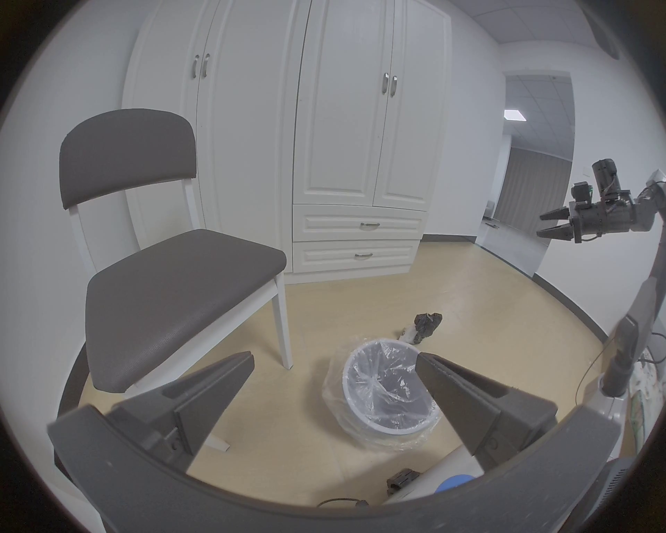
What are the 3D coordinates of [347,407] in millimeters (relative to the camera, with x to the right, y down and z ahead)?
(31, 272, 292)

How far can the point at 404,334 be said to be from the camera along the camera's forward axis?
69.9 cm

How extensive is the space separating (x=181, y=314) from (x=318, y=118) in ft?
2.62

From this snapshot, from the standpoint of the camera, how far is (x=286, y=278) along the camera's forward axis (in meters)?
0.97

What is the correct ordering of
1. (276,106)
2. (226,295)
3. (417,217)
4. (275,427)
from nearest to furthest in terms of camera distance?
(226,295)
(275,427)
(276,106)
(417,217)

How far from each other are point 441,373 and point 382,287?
3.340 feet

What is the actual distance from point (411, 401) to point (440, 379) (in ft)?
1.31

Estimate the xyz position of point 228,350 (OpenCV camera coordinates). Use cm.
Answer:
(-39.6, 32.1, 59.4)

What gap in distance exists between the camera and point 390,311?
865 millimetres

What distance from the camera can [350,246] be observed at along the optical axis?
37.95 inches

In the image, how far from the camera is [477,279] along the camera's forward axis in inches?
47.87

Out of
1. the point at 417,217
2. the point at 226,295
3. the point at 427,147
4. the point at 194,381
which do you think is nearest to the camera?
the point at 194,381

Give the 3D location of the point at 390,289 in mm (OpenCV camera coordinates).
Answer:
(348, 133, 1026)

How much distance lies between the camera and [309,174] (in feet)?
2.35

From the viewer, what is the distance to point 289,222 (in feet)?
2.63

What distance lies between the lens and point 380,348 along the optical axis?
1.371 ft

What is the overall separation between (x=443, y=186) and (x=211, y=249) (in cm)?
198.9

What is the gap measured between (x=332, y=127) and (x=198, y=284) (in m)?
0.76

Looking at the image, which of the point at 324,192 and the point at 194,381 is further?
the point at 324,192

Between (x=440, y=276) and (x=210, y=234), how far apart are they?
139.6 centimetres

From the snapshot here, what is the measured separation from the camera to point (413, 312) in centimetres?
87.0

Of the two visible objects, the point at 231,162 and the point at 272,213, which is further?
the point at 272,213
